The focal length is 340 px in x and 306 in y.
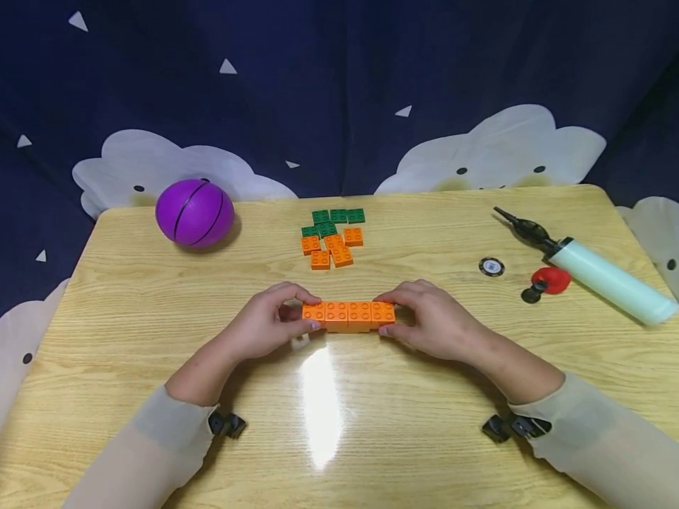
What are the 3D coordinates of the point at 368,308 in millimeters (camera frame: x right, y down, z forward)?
(39, 82, 472)

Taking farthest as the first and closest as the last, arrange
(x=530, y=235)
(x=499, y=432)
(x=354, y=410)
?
(x=530, y=235) → (x=354, y=410) → (x=499, y=432)

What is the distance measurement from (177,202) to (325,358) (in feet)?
1.17

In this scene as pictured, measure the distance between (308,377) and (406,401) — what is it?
0.14 m

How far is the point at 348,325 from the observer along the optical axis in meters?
0.49

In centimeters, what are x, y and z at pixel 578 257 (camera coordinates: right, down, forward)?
(35.8, 0.5, 54.9)

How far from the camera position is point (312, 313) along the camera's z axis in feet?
1.53

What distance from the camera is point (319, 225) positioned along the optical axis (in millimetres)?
624

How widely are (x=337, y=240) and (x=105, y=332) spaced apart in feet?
1.39

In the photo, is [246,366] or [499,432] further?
[246,366]

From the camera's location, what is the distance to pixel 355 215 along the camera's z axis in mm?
640

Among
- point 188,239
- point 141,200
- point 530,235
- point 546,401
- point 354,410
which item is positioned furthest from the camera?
point 141,200

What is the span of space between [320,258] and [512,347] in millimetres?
306

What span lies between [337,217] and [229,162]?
0.733 ft

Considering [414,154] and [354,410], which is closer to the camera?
[354,410]

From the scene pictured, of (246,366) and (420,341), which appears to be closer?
(420,341)

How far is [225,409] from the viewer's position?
17.93 inches

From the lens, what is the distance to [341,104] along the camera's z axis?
0.47m

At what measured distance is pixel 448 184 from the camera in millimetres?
669

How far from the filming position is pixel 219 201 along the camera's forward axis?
54.7 centimetres

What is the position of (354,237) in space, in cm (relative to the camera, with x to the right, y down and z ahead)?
(2.5, -3.2, 59.9)

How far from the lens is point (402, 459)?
17.11 inches

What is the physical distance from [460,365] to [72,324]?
62.2 cm
